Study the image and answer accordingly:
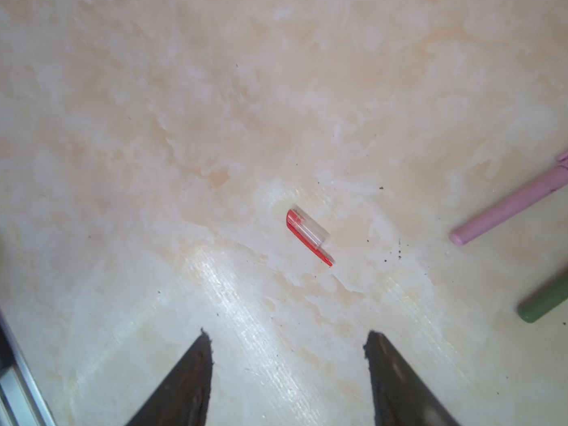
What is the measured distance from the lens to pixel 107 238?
0.27 meters

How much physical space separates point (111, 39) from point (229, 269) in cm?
25.5

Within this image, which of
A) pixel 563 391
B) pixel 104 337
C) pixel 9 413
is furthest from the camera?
pixel 9 413

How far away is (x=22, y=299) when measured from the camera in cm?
29.7

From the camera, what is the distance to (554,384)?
7.16 inches

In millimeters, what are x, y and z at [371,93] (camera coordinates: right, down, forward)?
(71, -90, 211)

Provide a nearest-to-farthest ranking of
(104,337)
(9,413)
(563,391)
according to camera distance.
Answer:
1. (563,391)
2. (104,337)
3. (9,413)

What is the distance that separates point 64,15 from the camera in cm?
29.2

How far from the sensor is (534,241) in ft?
0.60

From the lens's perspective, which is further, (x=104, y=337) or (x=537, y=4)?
(x=104, y=337)

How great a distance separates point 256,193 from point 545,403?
24.1 cm

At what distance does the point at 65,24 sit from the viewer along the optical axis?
291 millimetres

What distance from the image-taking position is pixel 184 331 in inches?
9.83

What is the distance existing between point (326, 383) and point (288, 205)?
0.13m

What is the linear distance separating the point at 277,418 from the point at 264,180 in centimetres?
17.9

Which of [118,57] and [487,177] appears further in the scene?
[118,57]

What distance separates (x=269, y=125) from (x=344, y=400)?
21.3 cm

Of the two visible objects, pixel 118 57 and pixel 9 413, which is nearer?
pixel 118 57

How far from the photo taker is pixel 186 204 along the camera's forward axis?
251 millimetres

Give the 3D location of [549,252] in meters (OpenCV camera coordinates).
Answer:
(0.180, 0.025, 0.182)

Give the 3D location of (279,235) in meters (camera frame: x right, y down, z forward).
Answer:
(-0.003, 0.017, 0.229)

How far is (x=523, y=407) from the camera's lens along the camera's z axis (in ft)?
0.61

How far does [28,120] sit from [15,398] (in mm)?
271
